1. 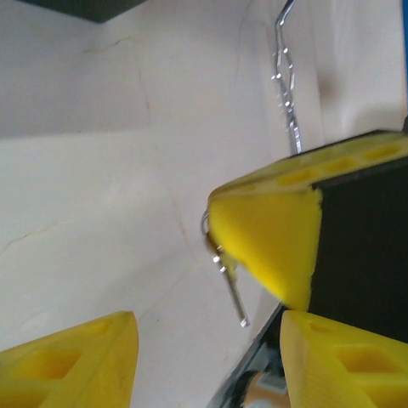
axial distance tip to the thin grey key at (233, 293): 0.12 m
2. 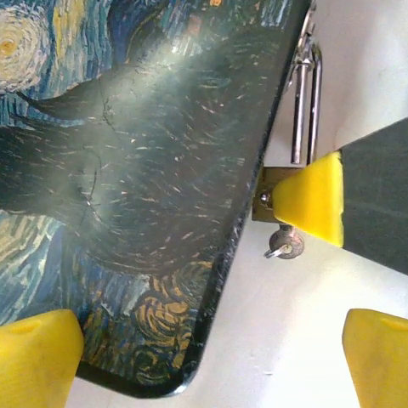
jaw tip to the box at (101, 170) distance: 0.05 m
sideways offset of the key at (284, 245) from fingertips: Right by 0.04 m
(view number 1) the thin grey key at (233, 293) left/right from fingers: Right by 0.02 m
